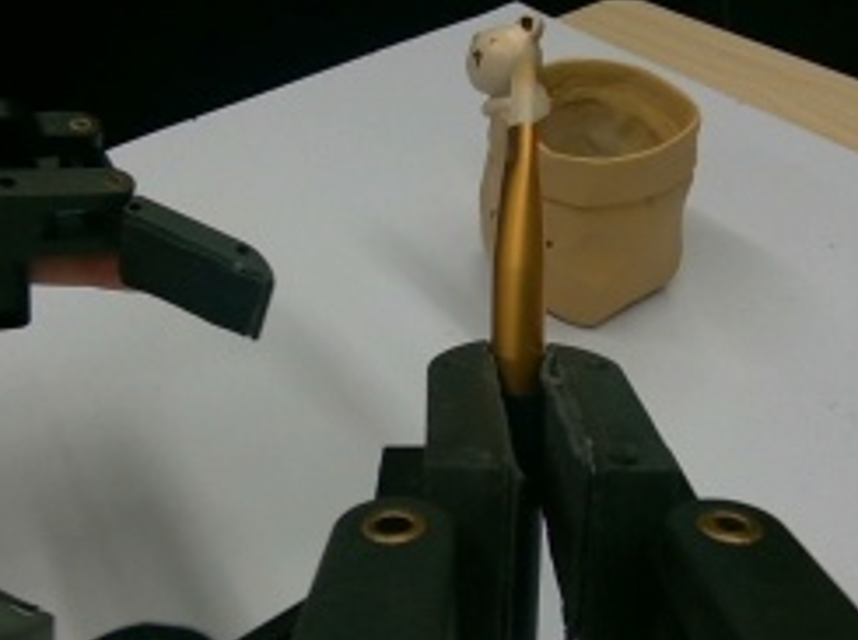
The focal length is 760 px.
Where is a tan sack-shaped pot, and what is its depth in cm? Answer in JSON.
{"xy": [618, 131], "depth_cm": 30.4}
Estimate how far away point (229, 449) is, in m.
0.276
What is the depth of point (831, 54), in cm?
137.7
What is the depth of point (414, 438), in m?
0.270
